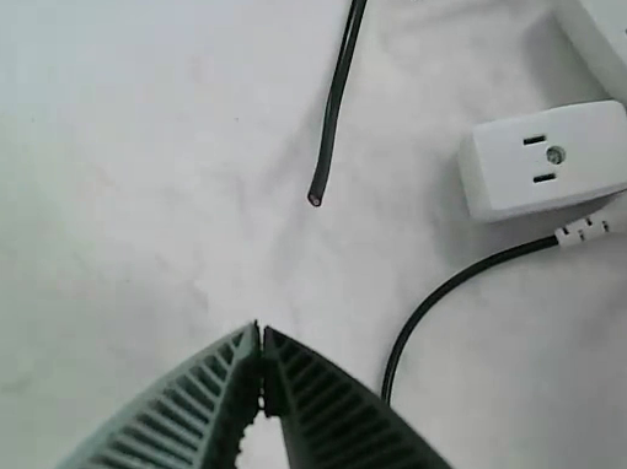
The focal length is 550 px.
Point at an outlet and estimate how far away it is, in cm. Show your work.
Pixel: (567, 155)
Edge pixels: (549, 111), (569, 204)
Span in the image = sqrt((569 - 549)^2 + (204 - 111)^2) = 95 px
Actual span: about 2.9 cm
Distance from the camera = focal length * actual span / span in the image = 550 * 2.9 / 95 = 16.8 cm
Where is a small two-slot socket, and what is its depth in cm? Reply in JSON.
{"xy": [536, 139], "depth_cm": 16.9}
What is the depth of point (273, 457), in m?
0.188
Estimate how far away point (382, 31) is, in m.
0.201
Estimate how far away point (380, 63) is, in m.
0.200
